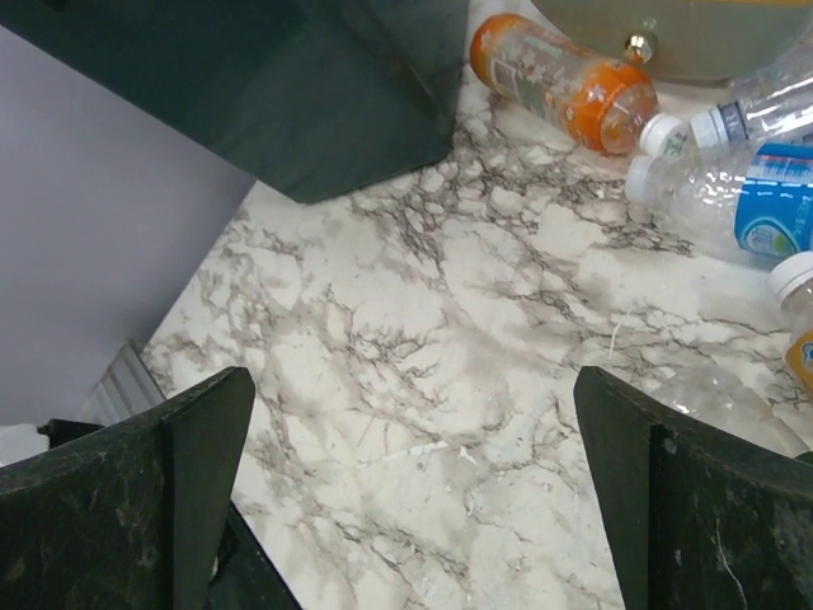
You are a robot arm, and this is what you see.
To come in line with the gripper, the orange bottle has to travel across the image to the left.
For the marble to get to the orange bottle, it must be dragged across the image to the right.
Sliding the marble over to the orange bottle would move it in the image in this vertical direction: up.
